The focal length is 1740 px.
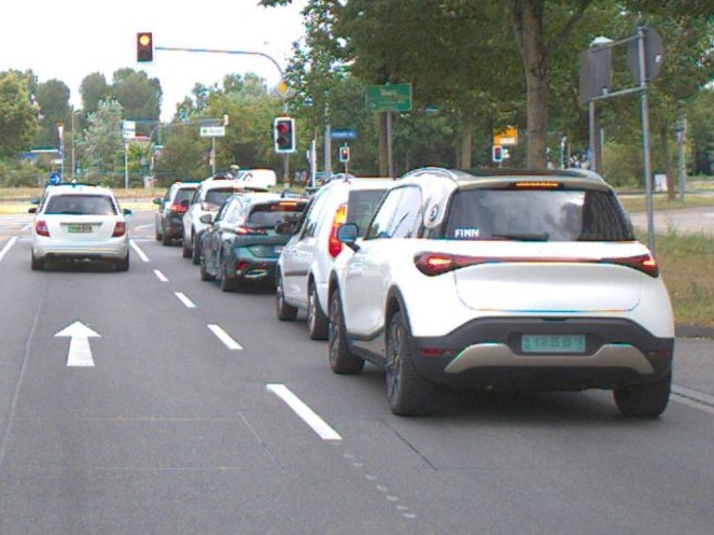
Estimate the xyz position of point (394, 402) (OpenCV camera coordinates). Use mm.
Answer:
(254, 906, 12563)

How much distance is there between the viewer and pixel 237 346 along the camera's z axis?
1683 cm

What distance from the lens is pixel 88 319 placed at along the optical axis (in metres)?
19.7

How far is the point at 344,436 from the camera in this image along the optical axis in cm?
1067

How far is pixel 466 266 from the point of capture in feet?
37.8

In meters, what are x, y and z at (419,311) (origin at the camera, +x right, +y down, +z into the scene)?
(0.40, 0.27, 11.60)

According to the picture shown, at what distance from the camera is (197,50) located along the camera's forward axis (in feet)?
165

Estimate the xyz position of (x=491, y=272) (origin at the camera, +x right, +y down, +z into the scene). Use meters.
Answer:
(0.86, 0.03, 11.55)

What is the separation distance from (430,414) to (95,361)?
414 cm

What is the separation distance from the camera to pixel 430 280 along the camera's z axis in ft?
38.1

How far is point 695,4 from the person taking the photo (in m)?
21.6

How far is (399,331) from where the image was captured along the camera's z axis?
1222 centimetres

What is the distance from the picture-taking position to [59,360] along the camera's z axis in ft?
48.7

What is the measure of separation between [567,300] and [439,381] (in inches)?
38.4
